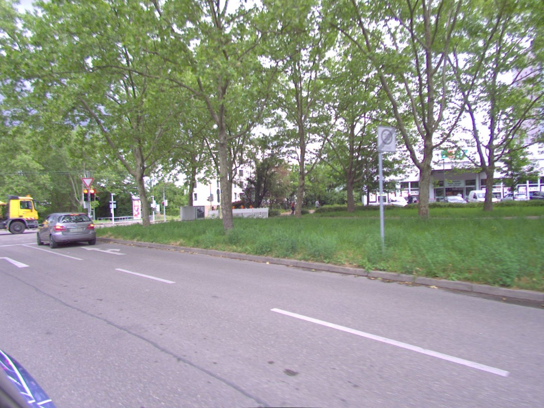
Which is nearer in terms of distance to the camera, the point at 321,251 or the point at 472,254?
the point at 472,254

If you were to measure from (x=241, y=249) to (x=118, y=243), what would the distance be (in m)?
9.01

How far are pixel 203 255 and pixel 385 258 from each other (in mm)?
6043

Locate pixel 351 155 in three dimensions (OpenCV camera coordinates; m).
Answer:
(7.11, -4.24, 29.95)

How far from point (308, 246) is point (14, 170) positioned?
212 feet

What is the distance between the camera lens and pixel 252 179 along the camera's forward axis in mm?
41169

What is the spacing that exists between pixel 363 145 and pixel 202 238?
63.2 feet

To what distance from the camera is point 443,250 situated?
667 centimetres

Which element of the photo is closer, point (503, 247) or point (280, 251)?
point (503, 247)

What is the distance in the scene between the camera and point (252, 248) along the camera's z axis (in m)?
10.4

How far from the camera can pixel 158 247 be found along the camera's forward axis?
45.3ft

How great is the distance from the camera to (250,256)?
981 centimetres

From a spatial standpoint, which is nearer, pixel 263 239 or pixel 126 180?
pixel 263 239

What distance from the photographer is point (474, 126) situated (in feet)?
73.3

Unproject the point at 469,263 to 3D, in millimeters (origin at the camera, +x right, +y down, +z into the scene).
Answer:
(3677, 1084, 6178)

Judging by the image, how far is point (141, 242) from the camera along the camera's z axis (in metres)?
15.1

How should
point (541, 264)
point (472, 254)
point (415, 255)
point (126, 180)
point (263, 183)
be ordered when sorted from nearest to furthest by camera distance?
point (541, 264) < point (472, 254) < point (415, 255) < point (263, 183) < point (126, 180)

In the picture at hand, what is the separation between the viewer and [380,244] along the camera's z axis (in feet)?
25.9

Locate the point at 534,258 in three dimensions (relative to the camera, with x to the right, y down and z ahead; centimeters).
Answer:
(466, 94, 582)

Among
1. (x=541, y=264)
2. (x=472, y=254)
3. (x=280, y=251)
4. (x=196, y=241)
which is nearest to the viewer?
(x=541, y=264)

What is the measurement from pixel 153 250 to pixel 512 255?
11.7m

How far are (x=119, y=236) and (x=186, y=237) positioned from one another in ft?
20.1

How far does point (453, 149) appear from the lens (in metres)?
27.2
